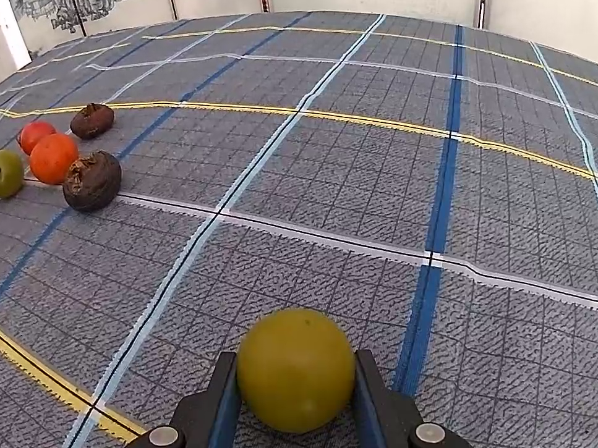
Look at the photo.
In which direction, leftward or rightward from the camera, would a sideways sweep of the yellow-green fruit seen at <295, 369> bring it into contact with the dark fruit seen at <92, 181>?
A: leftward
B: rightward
A
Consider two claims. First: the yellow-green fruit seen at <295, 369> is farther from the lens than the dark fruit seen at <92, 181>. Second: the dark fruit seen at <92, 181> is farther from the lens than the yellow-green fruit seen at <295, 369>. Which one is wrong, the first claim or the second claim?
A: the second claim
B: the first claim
B
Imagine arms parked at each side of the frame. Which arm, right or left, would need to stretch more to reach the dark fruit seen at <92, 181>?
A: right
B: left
A
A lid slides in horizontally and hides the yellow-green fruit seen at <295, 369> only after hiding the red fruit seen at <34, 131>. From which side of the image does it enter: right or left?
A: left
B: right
A
